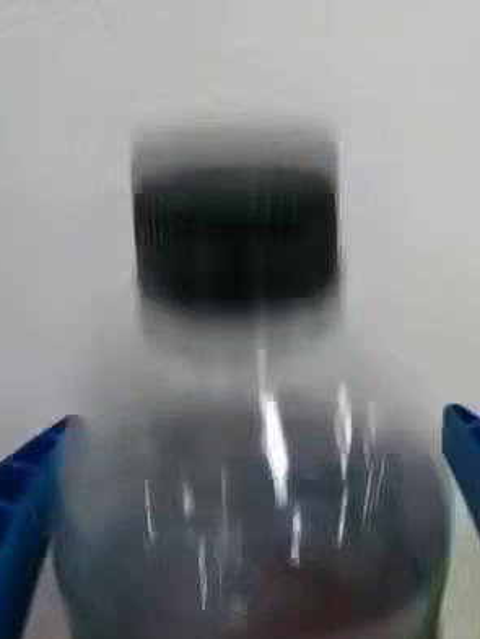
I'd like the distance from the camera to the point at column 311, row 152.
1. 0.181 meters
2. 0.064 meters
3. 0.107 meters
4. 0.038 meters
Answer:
1
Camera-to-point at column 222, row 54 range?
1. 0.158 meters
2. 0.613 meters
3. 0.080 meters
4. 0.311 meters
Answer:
1
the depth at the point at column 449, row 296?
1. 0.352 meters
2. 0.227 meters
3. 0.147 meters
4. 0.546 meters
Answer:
2
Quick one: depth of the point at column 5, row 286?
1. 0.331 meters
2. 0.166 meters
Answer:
2
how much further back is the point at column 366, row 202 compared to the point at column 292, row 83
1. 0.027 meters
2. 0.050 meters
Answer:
1
